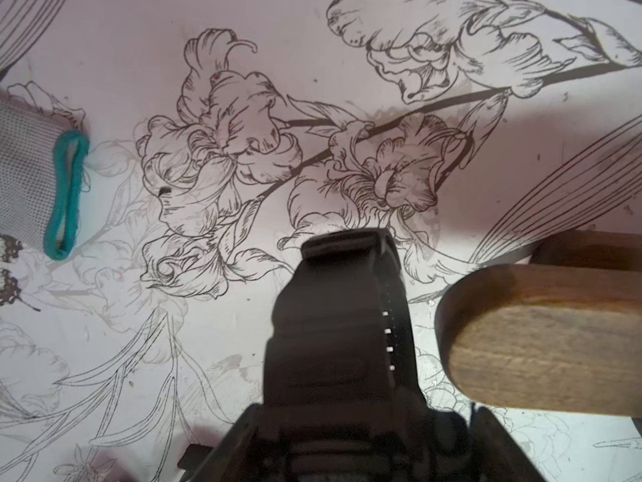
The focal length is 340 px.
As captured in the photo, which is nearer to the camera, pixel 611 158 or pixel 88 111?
pixel 611 158

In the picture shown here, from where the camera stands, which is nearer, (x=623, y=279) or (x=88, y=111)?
(x=623, y=279)

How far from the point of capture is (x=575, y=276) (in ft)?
0.330

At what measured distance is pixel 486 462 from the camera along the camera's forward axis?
0.074 meters

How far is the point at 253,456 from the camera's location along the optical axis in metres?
0.084

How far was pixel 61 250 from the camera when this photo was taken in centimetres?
21.4

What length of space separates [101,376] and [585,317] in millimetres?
270

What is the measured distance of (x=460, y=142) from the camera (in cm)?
17.2

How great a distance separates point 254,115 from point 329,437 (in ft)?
0.518

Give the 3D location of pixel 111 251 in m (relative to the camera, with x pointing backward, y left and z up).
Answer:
(-0.220, 0.120, -0.006)

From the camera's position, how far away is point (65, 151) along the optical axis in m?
0.202

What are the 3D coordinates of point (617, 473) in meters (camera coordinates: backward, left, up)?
(-0.197, -0.192, -0.141)

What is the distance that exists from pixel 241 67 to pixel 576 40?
17.1 cm

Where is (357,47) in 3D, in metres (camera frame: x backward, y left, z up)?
(-0.171, -0.019, 0.093)

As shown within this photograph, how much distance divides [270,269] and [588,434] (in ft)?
0.725

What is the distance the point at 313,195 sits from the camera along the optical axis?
7.55 inches

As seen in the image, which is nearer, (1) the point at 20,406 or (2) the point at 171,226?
(2) the point at 171,226

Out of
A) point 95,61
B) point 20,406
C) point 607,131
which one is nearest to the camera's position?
point 607,131

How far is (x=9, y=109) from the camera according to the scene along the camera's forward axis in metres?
0.205

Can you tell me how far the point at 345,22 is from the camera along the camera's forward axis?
0.170 metres

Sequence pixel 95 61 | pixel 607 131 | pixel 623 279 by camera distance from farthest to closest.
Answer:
pixel 95 61 → pixel 607 131 → pixel 623 279

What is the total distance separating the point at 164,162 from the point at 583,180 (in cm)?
23.0
